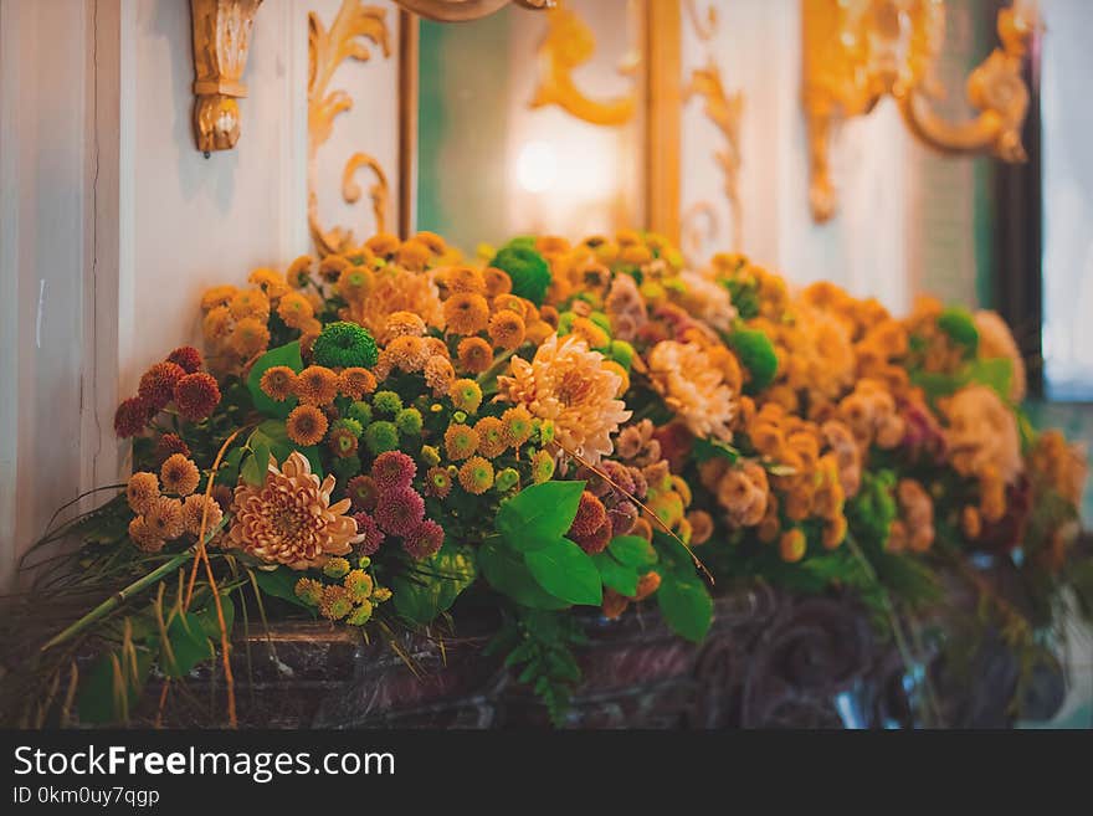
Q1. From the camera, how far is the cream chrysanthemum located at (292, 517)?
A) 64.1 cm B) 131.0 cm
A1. B

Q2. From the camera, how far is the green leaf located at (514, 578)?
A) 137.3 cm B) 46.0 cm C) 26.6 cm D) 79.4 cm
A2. A

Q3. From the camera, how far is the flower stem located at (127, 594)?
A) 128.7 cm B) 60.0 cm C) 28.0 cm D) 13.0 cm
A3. A

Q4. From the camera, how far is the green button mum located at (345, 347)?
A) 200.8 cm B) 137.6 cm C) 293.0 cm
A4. B

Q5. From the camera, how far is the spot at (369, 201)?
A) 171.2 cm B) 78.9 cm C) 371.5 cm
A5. A

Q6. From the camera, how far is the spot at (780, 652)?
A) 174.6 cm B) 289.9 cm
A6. A

